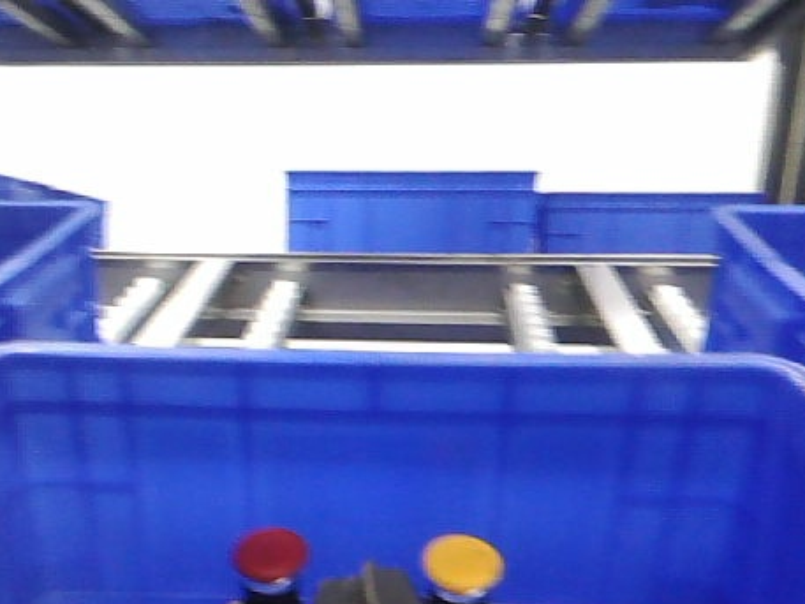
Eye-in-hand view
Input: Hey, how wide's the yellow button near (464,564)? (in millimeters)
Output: About 38 mm
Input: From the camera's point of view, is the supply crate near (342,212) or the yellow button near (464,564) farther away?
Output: The supply crate
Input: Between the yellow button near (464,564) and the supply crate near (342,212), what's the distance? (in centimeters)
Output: About 92.6 cm
